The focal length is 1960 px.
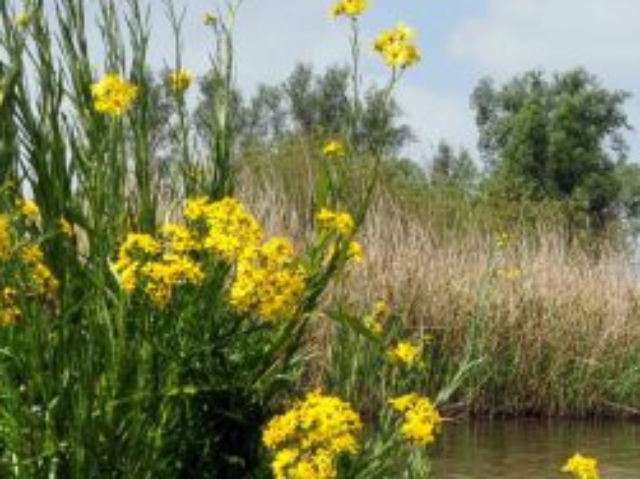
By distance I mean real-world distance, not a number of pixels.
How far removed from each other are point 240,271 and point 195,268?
205 millimetres

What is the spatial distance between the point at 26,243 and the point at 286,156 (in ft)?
84.4

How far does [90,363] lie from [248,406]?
60cm

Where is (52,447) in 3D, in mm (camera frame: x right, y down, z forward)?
(-812, 635, 6040)

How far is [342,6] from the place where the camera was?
6544 mm

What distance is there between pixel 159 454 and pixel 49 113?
116 centimetres

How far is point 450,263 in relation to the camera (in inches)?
833

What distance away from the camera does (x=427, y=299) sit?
20578 millimetres

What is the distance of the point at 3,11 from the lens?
6297 millimetres

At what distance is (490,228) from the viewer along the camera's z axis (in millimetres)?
26883

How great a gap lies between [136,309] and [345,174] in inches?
35.7

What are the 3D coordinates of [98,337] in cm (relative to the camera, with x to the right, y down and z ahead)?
(-67, 30, 601)

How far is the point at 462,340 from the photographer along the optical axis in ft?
68.7

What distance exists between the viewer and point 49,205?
6242 millimetres

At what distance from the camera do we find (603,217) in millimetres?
60579

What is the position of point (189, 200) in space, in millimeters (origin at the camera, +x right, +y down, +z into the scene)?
(-412, -125, 6323)

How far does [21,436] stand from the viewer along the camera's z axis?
6.08 metres
